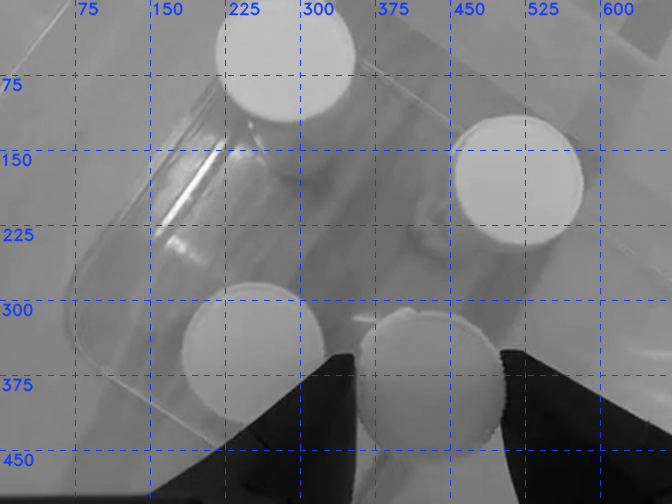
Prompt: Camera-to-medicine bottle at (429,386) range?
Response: about 3.8 inches

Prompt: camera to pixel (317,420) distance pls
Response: about 3.0 inches

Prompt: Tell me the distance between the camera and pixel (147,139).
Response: about 7.0 inches

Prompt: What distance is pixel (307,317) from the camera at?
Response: about 4.4 inches

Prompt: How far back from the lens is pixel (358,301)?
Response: about 7.0 inches

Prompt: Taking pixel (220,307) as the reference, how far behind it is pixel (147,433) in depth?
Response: about 2.4 inches

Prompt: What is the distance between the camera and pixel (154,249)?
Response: about 6.9 inches

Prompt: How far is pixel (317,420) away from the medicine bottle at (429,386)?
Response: about 1.1 inches

